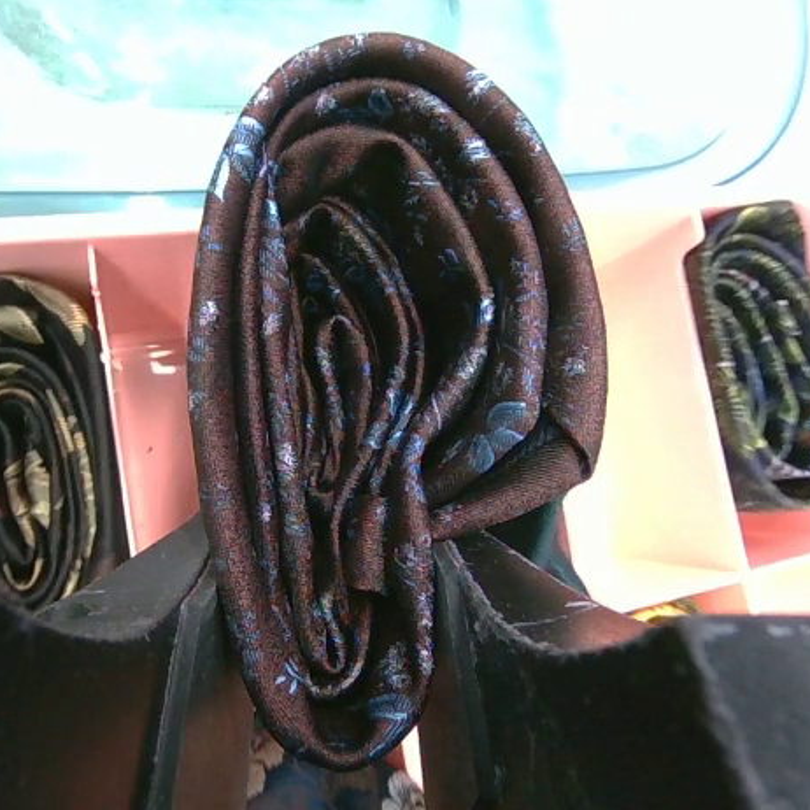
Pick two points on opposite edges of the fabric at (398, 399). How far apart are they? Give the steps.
True size ≈ 5.5 cm
Edge pixels: (190, 409), (605, 391)
Size in the image = √((605 - 190)² + (409 - 391)²) = 415 px
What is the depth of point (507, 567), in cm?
8.7
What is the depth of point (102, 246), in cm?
15.9
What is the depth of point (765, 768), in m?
0.029
